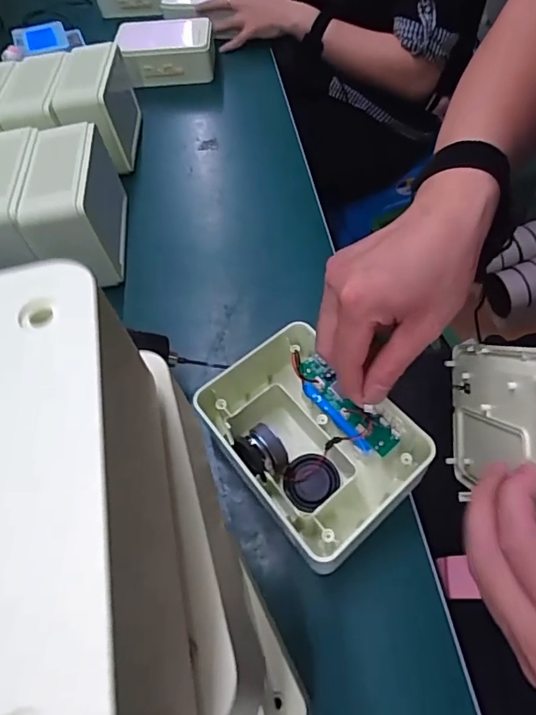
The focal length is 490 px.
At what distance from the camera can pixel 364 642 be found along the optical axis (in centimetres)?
37.4

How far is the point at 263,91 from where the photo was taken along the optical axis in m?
0.648

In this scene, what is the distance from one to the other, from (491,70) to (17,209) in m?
0.382

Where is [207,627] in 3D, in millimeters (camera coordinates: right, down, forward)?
(-13, 60, 125)

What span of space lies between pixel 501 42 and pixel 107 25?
0.773 metres

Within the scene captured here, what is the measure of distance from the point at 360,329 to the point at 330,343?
3.4 centimetres

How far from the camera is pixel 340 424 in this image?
1.184ft

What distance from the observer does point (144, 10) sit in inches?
31.21

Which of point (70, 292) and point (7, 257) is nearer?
point (70, 292)

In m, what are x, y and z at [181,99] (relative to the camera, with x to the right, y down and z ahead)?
(-0.128, -0.394, 0.686)

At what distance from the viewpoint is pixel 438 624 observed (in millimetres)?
375

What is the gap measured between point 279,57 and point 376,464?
68.6 cm

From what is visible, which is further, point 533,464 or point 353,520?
point 353,520

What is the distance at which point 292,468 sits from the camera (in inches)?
14.23

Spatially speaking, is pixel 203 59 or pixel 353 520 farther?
pixel 203 59

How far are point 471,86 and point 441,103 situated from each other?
0.558 metres

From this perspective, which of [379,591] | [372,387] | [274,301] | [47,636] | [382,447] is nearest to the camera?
[47,636]

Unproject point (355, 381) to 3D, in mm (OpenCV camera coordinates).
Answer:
(57, 11, 309)

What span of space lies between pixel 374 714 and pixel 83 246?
1.320 ft

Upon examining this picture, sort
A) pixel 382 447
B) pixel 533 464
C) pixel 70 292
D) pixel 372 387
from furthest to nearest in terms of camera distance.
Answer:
pixel 382 447
pixel 372 387
pixel 533 464
pixel 70 292

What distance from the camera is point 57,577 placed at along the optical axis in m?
0.086

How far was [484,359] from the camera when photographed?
31.4 cm

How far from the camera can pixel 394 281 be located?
0.269 metres
